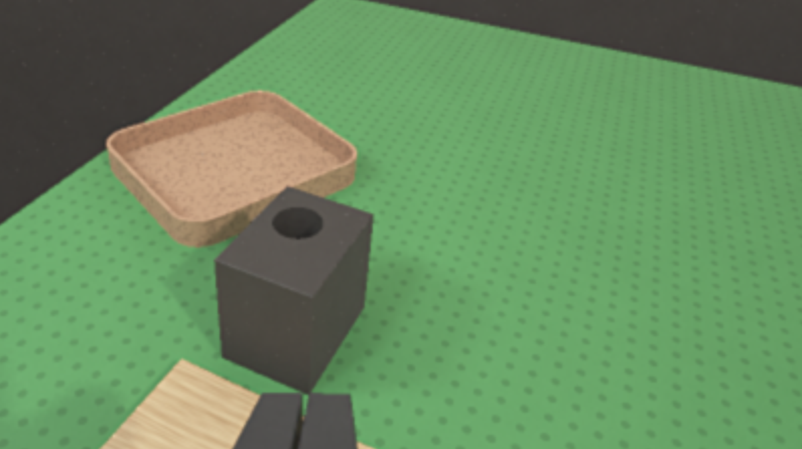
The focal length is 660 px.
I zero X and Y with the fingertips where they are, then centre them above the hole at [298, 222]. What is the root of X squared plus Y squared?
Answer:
163 mm.
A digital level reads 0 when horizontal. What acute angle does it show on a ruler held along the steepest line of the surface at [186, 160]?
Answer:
0°.
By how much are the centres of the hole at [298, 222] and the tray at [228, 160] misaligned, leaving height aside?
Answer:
140 mm.
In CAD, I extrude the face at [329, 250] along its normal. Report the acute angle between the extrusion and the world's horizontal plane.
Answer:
89°.
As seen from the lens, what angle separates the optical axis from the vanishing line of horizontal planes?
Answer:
38°.
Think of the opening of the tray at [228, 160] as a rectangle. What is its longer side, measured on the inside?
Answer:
128 mm.
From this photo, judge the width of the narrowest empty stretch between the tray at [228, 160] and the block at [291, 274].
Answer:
47 mm.
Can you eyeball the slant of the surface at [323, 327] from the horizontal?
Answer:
90°.
